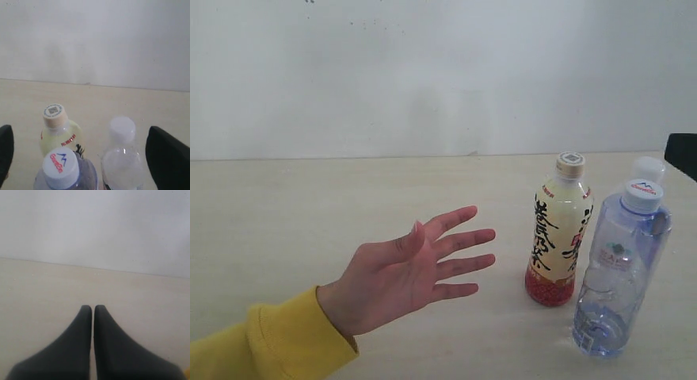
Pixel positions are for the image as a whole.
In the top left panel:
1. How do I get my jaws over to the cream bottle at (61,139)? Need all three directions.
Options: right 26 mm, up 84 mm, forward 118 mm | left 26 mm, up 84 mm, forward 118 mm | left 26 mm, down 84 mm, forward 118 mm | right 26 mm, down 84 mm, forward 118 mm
left 26 mm, down 84 mm, forward 118 mm
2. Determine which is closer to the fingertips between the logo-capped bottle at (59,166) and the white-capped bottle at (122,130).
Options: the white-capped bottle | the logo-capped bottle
the logo-capped bottle
